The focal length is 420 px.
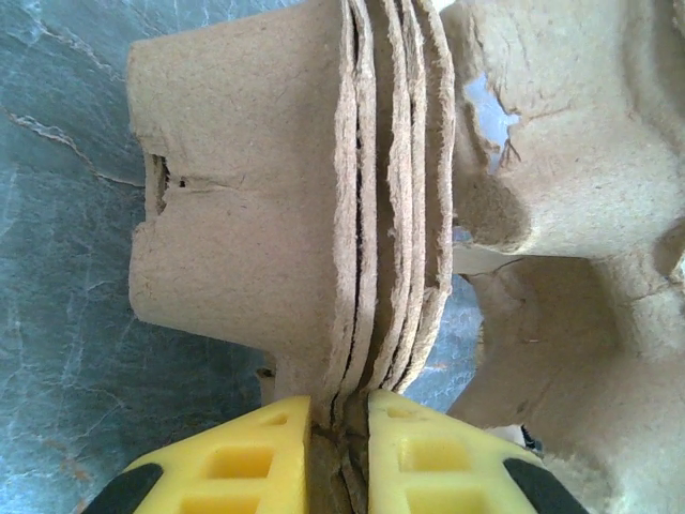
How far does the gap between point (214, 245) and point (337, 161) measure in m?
0.032

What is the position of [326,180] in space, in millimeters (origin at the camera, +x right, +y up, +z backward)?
(-2, 14, -78)

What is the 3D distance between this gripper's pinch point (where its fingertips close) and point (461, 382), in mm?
267

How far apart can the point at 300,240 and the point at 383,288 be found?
19 mm

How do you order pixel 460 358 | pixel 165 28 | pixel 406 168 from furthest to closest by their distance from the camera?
1. pixel 460 358
2. pixel 165 28
3. pixel 406 168

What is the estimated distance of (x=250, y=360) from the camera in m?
0.170

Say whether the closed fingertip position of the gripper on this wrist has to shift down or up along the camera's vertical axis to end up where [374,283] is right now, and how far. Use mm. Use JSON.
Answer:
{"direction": "up", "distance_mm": 30}

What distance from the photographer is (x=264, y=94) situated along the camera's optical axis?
0.269 feet

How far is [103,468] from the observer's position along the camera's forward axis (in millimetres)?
126

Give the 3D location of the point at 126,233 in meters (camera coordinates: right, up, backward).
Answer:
(-0.066, 0.008, -0.131)

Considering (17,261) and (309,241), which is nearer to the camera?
(309,241)

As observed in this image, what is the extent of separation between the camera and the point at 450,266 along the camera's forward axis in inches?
3.33

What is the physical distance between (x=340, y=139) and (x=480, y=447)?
0.055 m

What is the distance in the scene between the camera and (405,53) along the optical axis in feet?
0.247

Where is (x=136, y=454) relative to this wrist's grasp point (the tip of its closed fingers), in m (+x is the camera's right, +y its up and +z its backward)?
(-0.066, -0.028, -0.041)

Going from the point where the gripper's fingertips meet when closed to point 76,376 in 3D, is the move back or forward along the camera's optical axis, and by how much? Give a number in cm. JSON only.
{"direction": "forward", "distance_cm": 2.6}

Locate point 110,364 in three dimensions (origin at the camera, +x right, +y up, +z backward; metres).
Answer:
(-0.069, -0.032, -0.127)

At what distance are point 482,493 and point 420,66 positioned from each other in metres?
0.069

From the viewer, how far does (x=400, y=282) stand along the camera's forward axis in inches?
3.14

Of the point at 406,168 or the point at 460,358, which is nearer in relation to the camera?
the point at 406,168

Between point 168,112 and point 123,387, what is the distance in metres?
0.088

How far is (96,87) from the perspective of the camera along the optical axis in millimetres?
123

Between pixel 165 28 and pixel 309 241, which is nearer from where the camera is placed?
pixel 309 241

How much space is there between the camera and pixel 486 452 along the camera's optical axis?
64mm

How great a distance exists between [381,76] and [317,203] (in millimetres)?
26

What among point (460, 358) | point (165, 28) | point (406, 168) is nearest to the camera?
point (406, 168)

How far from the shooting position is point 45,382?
0.114 m
